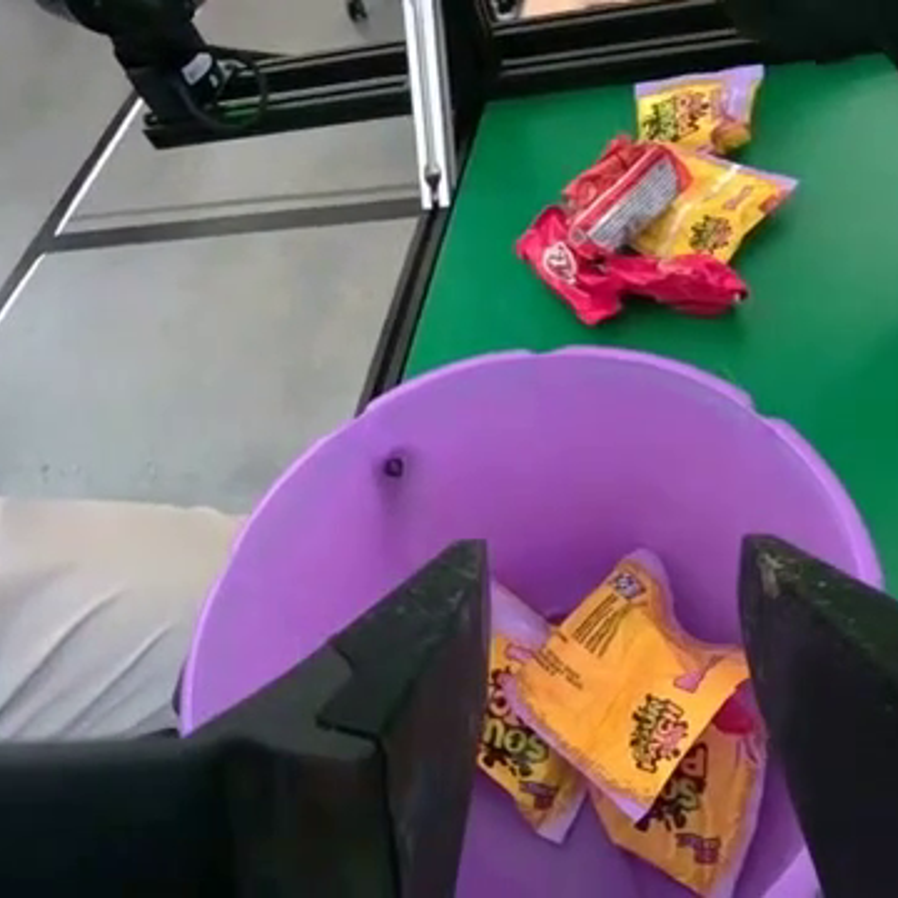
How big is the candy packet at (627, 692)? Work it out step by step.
Actual span ≈ 5.6 cm
Endpoints: (566, 757), (682, 634)
Span in the image = sqrt((682 - 566)^2 + (757 - 634)^2) = 169 px
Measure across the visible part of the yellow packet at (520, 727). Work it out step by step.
Actual span ≈ 8.8 cm
Endpoints: (491, 590), (544, 837)
Span in the image = sqrt((544 - 491)^2 + (837 - 590)^2) = 253 px
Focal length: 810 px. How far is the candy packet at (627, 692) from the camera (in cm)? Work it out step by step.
Depth = focal length * actual span / span in the image = 810 * 5.6 / 169 = 26.8 cm
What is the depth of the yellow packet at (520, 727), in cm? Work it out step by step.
Depth = focal length * actual span / span in the image = 810 * 8.8 / 253 = 28.2 cm
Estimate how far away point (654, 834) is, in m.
0.260
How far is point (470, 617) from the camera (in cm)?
8.6
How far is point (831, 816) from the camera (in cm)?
8.0
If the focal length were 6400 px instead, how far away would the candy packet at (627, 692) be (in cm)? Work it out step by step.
Depth = focal length * actual span / span in the image = 6400 * 5.6 / 169 = 212.1 cm
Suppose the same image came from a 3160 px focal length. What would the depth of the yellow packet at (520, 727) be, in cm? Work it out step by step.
Depth = focal length * actual span / span in the image = 3160 * 8.8 / 253 = 109.9 cm
